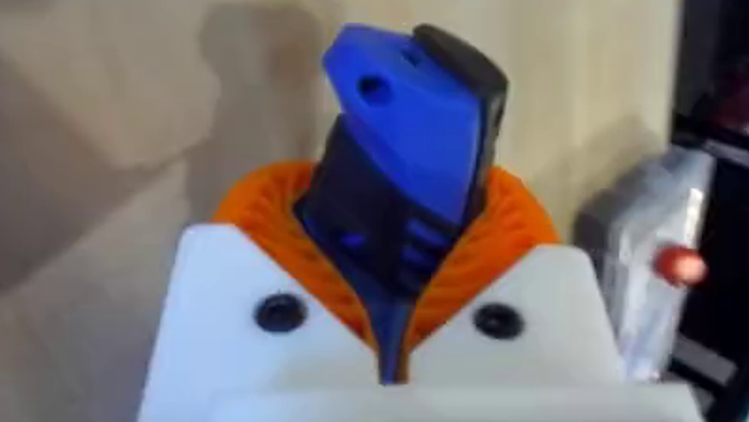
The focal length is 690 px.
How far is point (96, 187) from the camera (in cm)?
18.4
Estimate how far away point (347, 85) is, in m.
0.163
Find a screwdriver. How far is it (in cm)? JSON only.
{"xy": [409, 155], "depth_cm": 16.0}
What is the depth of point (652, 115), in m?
0.476
